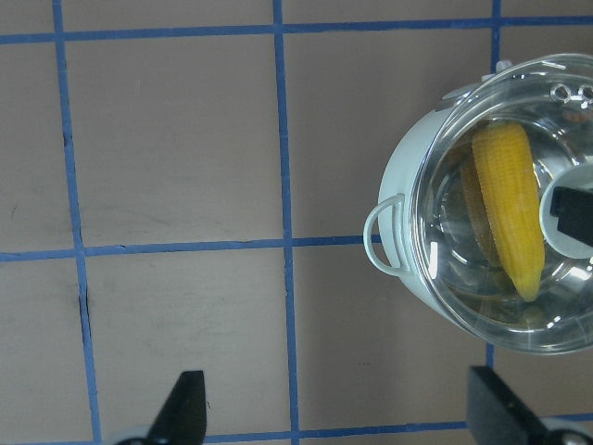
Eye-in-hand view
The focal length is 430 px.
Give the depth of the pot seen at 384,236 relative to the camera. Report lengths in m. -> 0.433 metres
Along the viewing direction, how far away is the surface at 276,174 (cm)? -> 49.0 centimetres
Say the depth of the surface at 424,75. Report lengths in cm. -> 48.1 centimetres
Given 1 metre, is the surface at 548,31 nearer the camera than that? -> Yes
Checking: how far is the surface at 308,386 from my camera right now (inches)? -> 20.4 inches
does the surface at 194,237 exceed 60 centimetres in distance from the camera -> No
